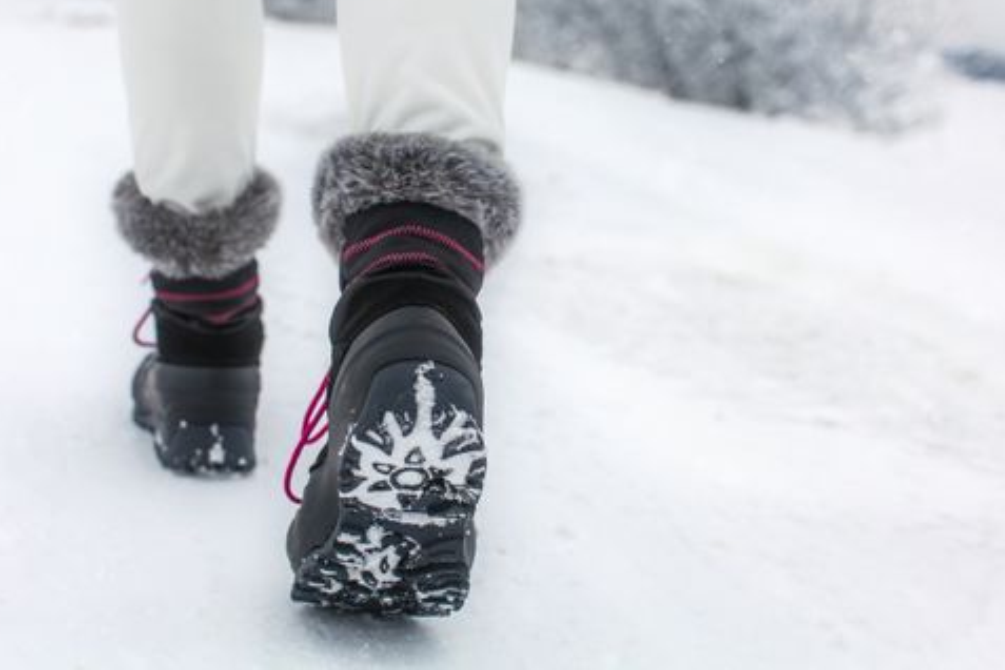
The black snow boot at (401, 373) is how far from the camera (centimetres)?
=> 114.0 centimetres
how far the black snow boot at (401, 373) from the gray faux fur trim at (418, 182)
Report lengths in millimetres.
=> 173 millimetres
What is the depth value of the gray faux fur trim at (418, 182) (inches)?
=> 49.2 inches
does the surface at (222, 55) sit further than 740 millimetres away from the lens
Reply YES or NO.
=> YES
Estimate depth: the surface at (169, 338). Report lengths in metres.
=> 1.535 metres
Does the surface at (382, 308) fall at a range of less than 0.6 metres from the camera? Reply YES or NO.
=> NO
